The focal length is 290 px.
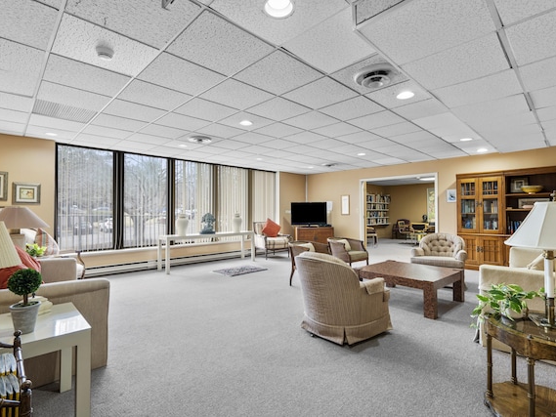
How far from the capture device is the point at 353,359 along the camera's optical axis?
8.22ft

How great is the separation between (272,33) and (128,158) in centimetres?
535

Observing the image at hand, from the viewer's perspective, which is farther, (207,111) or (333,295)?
(207,111)

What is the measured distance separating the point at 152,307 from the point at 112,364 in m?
1.53

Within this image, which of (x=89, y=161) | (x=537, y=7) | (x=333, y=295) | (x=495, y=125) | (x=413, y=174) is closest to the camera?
(x=537, y=7)

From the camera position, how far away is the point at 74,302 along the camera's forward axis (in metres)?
2.24

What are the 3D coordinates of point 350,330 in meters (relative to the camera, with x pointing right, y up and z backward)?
(0.67, -1.13, -2.74)

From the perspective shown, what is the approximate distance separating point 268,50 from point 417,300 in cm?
380

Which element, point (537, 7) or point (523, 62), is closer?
point (537, 7)

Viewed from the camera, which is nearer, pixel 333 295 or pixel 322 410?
pixel 322 410

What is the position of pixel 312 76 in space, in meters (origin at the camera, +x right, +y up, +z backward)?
(0.32, 1.25, -2.81)

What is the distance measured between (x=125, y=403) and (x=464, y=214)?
694 cm

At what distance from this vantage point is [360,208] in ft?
28.5

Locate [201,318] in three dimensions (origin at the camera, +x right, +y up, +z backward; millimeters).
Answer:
(-904, -1307, -3476)

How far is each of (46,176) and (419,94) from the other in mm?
6020

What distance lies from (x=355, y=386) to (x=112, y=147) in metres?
5.94

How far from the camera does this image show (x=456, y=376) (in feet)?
7.40

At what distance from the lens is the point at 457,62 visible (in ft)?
8.21

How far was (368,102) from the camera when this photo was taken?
3.47 metres

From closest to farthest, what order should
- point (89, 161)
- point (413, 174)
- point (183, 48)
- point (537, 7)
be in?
point (537, 7), point (183, 48), point (89, 161), point (413, 174)

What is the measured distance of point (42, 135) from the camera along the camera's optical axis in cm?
488

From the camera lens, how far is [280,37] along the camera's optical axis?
7.08 feet

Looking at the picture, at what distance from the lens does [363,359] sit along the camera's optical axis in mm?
2504
